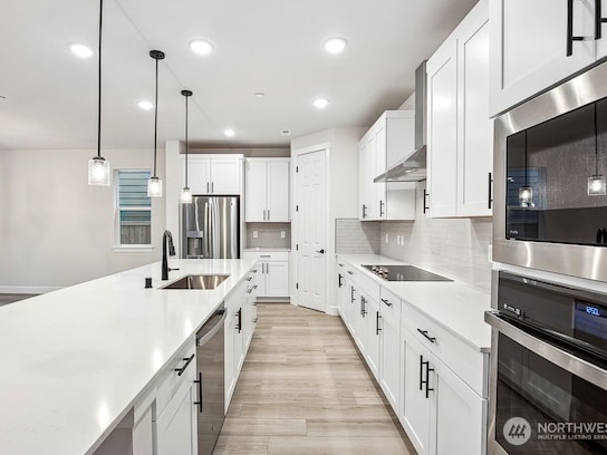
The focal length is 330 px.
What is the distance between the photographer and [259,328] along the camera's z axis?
170 inches

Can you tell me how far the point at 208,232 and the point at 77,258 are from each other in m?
3.05

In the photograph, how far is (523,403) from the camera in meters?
1.02

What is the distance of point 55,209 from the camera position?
20.6 ft

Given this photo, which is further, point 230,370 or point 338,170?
point 338,170

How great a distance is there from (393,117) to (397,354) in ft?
7.50

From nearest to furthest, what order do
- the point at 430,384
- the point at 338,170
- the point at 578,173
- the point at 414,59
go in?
the point at 578,173 < the point at 430,384 < the point at 414,59 < the point at 338,170

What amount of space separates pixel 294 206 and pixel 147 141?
282 cm

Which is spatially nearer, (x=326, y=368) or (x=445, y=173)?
(x=445, y=173)

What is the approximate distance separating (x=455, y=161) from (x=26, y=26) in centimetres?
301

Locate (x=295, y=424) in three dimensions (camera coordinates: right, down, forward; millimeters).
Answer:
(-63, 1351, 2305)

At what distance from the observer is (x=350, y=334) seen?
13.1ft

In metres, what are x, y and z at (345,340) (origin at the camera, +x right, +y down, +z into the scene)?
(0.48, 1.32, 3.94)

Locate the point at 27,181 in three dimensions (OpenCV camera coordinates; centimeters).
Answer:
(-541, -91, 622)

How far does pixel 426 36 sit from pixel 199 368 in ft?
8.78

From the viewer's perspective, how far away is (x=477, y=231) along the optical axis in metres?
2.42

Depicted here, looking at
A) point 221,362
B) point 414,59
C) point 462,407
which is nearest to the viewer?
point 462,407

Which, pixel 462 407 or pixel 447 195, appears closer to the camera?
pixel 462 407

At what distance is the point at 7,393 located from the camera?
2.74 feet

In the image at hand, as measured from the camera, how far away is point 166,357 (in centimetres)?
112

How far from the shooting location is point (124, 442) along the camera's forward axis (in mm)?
901

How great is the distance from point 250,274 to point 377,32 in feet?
7.76

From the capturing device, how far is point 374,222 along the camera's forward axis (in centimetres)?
501
